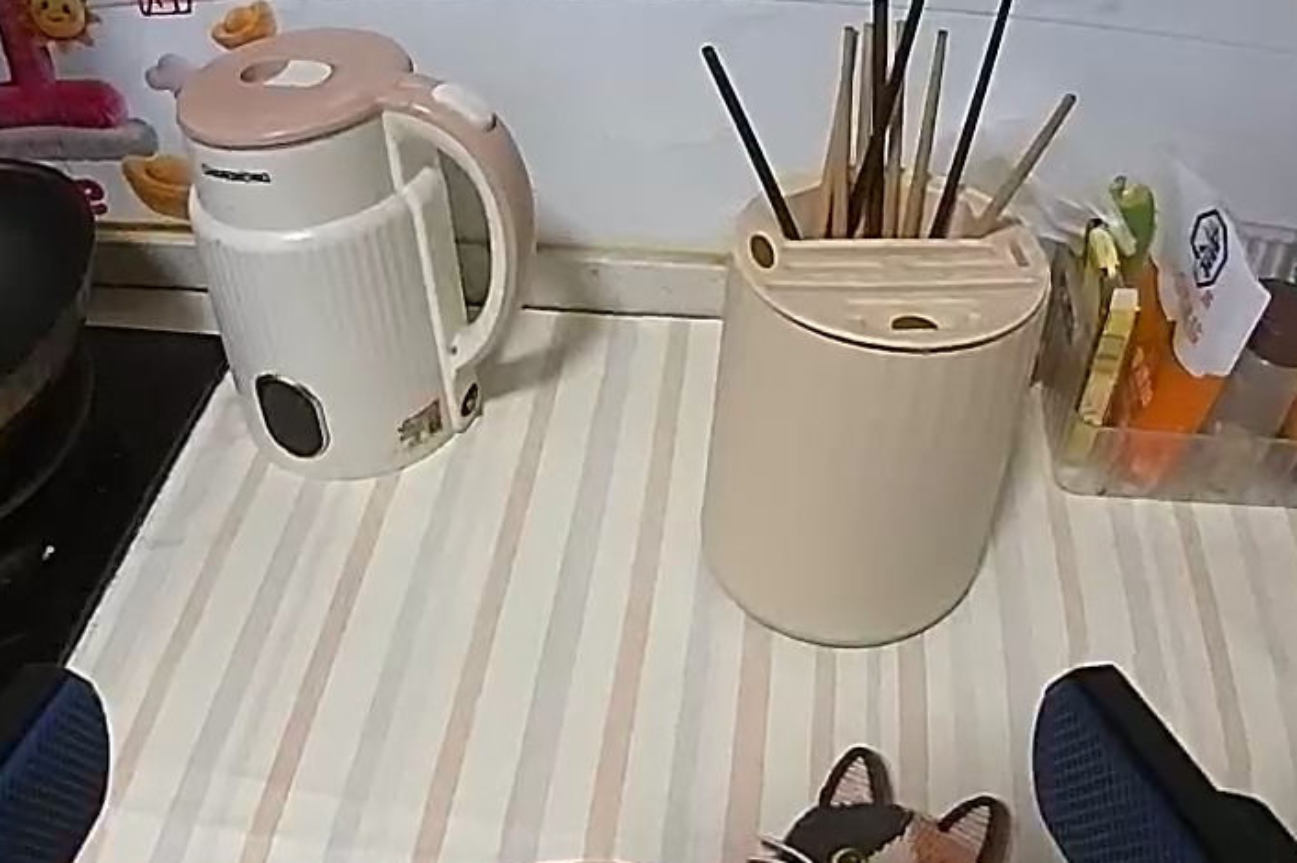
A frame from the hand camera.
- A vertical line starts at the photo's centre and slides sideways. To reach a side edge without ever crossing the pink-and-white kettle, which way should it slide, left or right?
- right
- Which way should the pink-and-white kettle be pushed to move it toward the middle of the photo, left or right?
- right
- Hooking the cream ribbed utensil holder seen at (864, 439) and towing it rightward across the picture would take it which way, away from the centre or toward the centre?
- away from the centre
